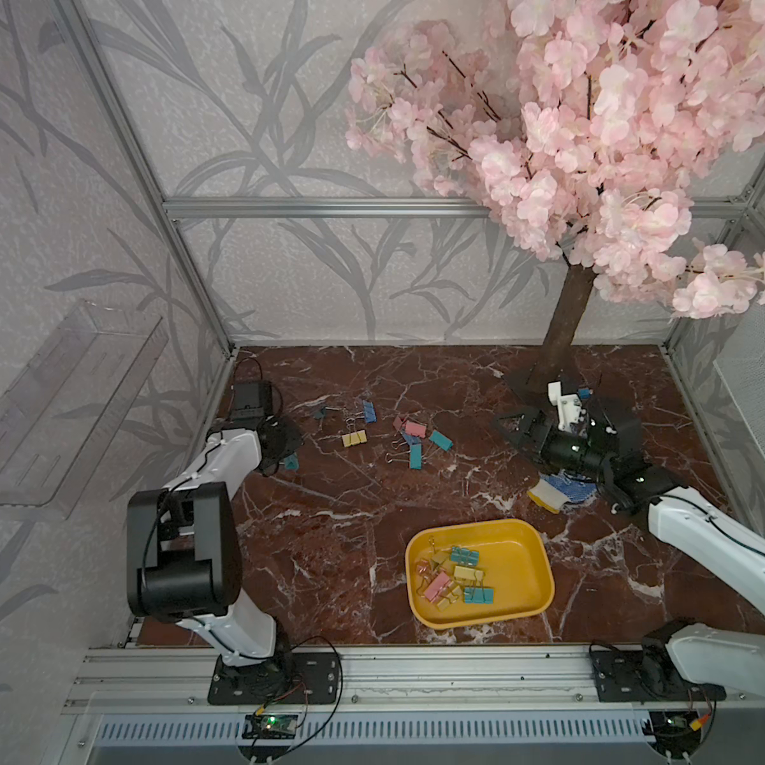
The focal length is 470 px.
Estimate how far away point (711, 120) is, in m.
0.510
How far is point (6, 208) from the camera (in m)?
0.631
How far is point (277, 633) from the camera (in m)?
0.671
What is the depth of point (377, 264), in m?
1.098
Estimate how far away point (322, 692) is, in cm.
73.4
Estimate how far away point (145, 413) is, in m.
0.947
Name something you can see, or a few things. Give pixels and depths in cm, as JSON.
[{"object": "pink binder clip in tray", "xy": [441, 580], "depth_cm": 82.4}, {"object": "aluminium front rail", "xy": [474, 677], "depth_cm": 76.5}, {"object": "large teal binder clip", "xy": [436, 437], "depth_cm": 104.3}, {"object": "artificial pink cherry blossom tree", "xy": [572, 133], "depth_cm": 48.1}]
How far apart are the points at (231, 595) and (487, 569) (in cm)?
49.0
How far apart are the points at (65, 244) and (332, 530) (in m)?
0.659
